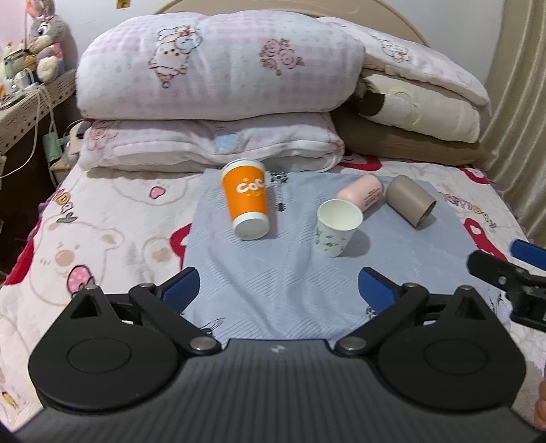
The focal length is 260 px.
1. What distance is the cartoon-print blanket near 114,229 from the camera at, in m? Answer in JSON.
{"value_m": 0.420}
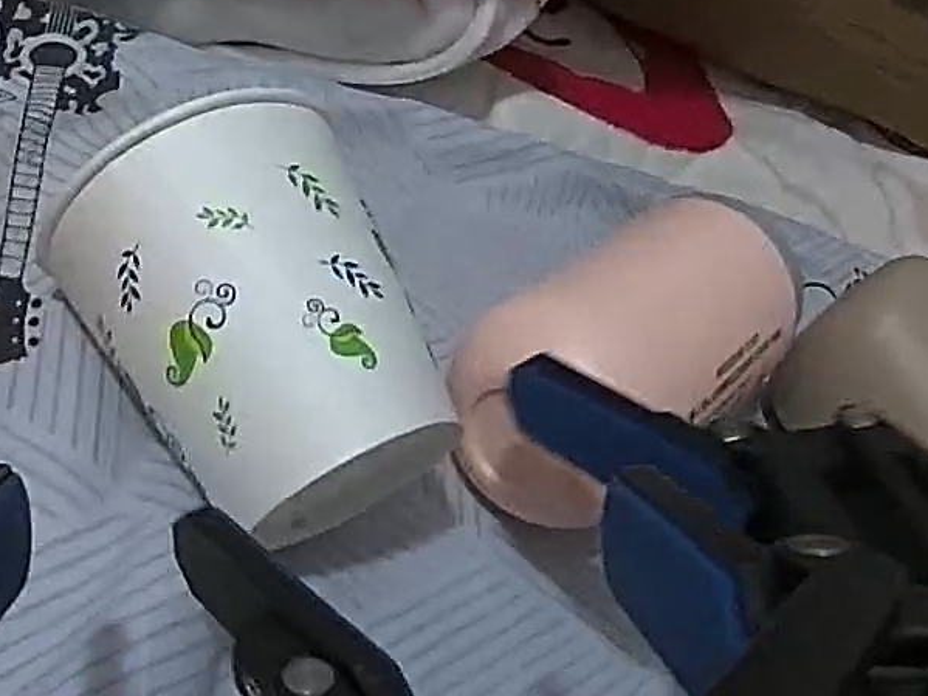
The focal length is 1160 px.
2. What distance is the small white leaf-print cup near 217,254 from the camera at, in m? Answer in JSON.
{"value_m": 0.227}
